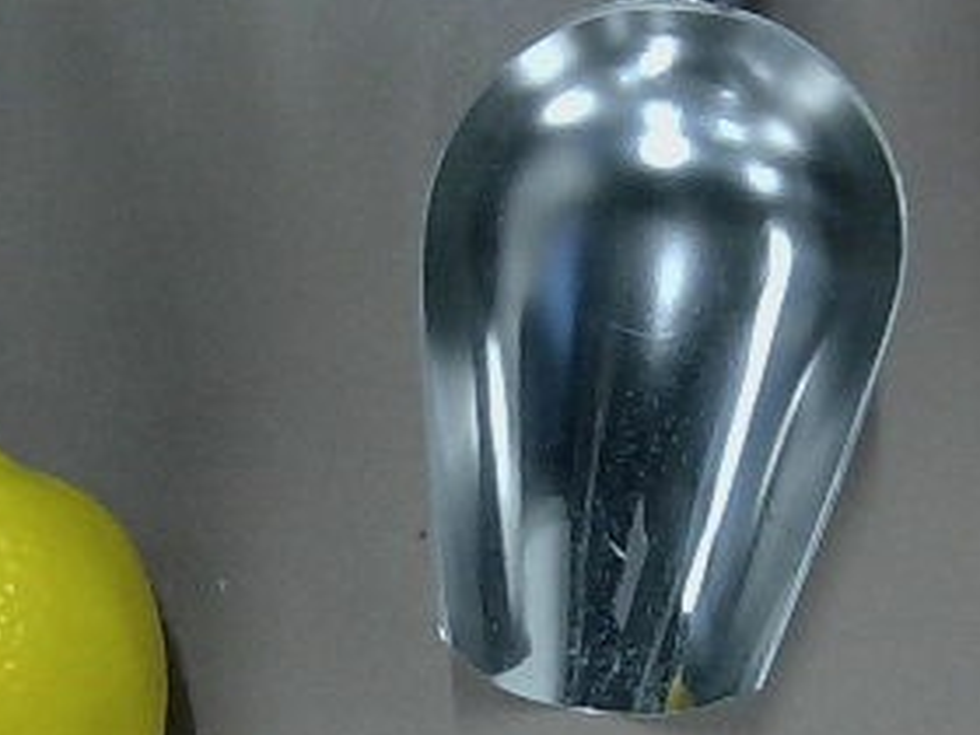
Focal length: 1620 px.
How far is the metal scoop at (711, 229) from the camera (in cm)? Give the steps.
Physical span ~ 9.5 cm
Edge pixels: (428, 229), (901, 229)
Span in the image = 901 - 428 = 473 px
Distance = focal length * physical span / span in the image = 1620 * 9.5 / 473 = 32.5 cm
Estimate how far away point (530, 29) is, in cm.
36.4
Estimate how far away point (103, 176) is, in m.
0.362
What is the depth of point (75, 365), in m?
0.363
